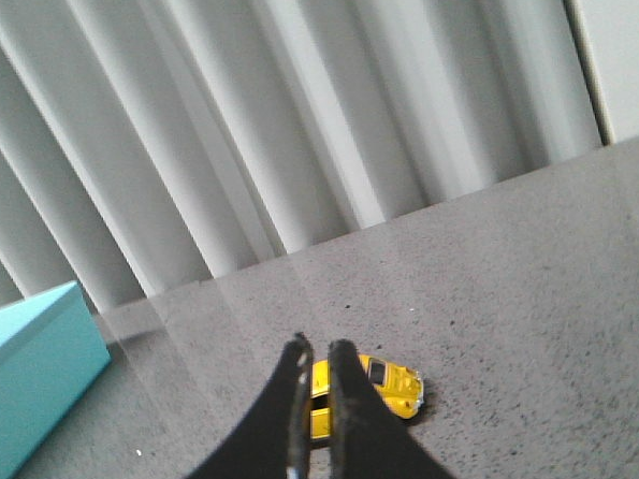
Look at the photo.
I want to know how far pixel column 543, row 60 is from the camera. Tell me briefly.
58.8 centimetres or so.
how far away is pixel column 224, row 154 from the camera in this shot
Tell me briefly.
Maybe 72.0 centimetres.
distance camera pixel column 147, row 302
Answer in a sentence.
It's 77.4 centimetres away.
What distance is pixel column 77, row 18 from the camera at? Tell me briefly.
Roughly 64.9 centimetres from the viewpoint.
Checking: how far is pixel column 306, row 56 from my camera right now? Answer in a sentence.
It's roughly 62.4 centimetres from the lens.
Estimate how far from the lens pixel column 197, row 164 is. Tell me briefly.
Looks like 71.4 centimetres.
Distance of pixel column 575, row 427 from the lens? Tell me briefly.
Looks like 27.1 centimetres.
